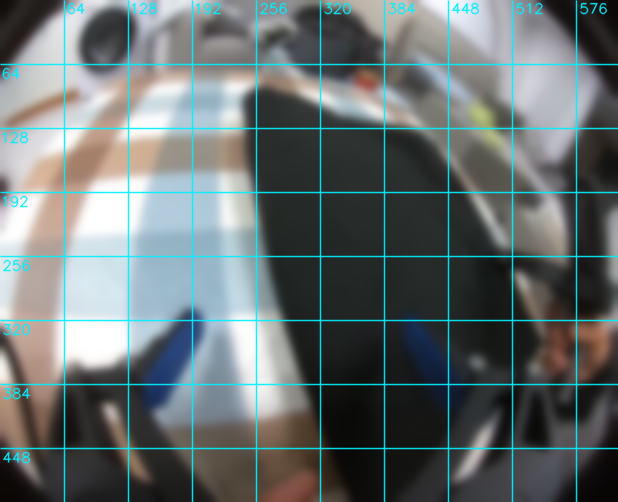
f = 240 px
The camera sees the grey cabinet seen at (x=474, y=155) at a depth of 21.8 inches.
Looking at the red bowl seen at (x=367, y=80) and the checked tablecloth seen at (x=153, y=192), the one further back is the red bowl.
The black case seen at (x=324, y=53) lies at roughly 26.9 inches from the camera.
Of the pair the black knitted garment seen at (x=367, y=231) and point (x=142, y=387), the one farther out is the black knitted garment seen at (x=367, y=231).
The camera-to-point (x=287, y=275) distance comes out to 5.6 inches.
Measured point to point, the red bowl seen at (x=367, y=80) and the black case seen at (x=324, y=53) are 8.4 inches apart.
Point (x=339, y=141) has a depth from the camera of 9.7 inches.
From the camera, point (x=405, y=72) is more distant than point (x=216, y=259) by 66.9 inches.
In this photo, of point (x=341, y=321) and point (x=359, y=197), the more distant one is point (x=359, y=197).
